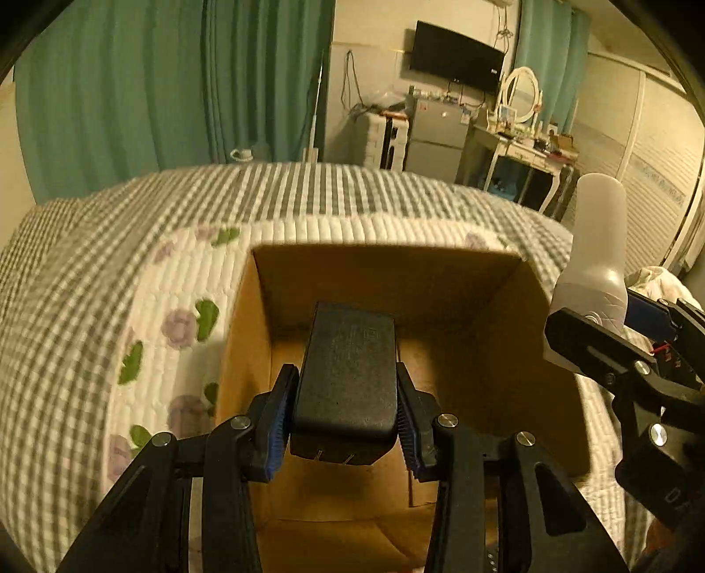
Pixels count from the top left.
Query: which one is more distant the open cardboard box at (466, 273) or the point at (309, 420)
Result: The open cardboard box at (466, 273).
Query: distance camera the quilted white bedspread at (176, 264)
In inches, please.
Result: Roughly 11.1in.
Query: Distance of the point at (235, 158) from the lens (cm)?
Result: Roughly 127.7cm.
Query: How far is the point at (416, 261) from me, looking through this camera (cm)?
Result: Roughly 18.6cm.
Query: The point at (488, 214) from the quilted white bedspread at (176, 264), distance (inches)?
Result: Roughly 20.1in.
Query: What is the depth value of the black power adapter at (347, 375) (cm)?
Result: Roughly 9.7cm.
